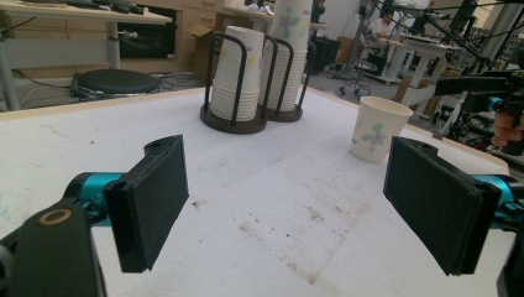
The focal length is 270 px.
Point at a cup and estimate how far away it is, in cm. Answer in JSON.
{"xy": [382, 118], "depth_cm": 35.4}
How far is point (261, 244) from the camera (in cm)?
22.0
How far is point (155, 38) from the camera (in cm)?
265.0
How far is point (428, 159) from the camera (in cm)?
8.3
